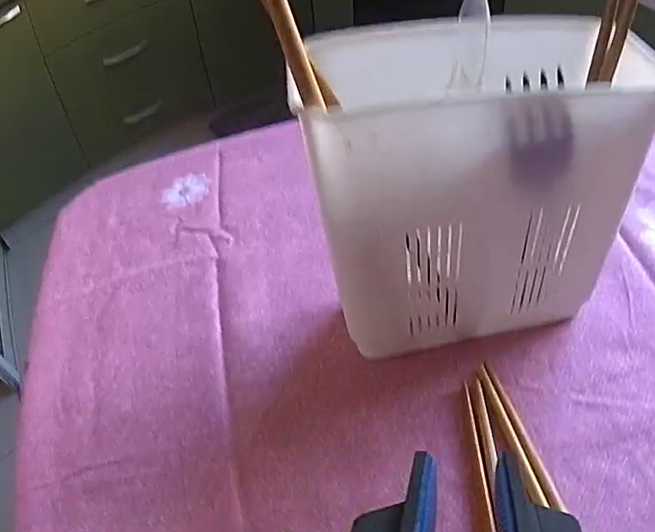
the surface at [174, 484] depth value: 25.6 centimetres.
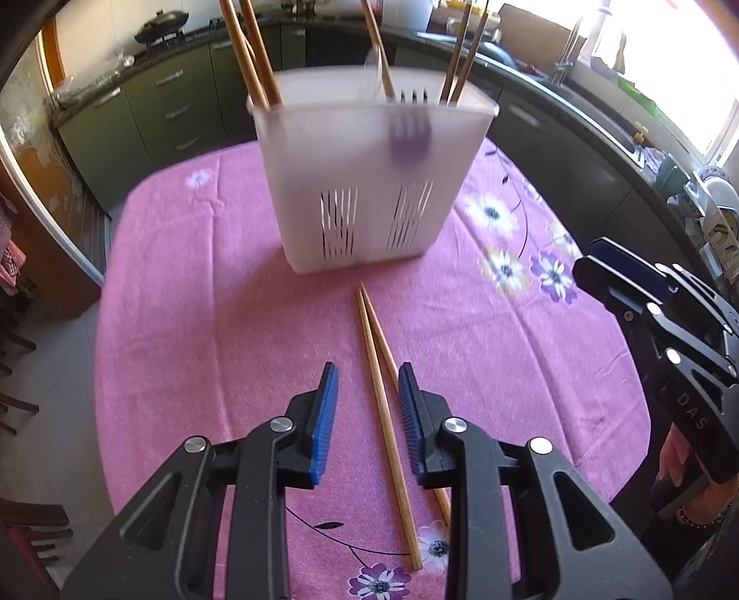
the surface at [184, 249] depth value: 25.2 centimetres.
